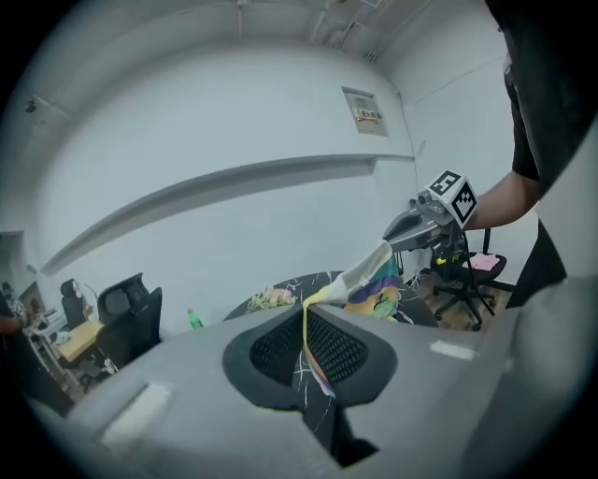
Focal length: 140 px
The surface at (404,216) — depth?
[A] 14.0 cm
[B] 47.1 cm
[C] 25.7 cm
[C]
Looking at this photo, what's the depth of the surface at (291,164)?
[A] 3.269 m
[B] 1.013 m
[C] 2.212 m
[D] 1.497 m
[B]
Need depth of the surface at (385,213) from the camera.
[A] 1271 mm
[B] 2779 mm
[A]
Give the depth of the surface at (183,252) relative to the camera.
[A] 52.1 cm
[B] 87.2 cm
[B]
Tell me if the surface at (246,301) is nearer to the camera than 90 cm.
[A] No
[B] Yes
[B]
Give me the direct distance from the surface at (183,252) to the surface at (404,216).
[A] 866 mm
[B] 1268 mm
[B]
